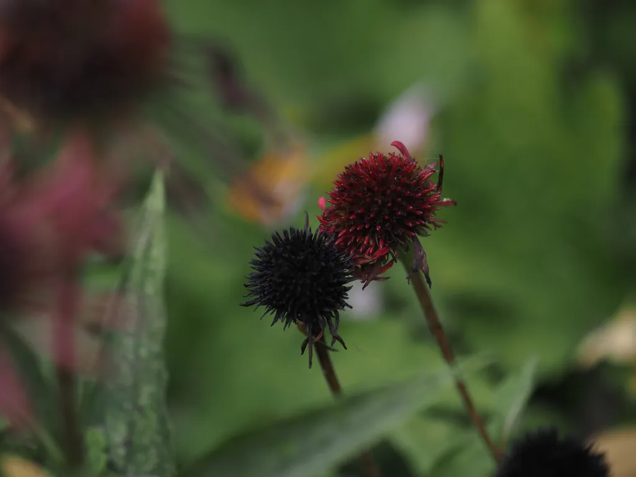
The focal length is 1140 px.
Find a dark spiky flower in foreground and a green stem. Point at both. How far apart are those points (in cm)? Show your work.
Dark spiky flower in foreground: at (302, 282), depth ~ 30.2 cm
Green stem: at (448, 351), depth ~ 33.3 cm
Offset across the image ~ 4.7 cm
Depth offset = 33.3 - 30.2 = 3.1 cm
Straight-line distance = sqrt(offset across the image**2 + depth offset**2) = sqrt(4.7**2 + 3.1**2) = 5.6 cm
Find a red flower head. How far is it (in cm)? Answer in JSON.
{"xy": [384, 210], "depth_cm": 30.8}
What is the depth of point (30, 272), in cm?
46.5
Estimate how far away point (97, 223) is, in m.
0.491
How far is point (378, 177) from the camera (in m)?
0.316
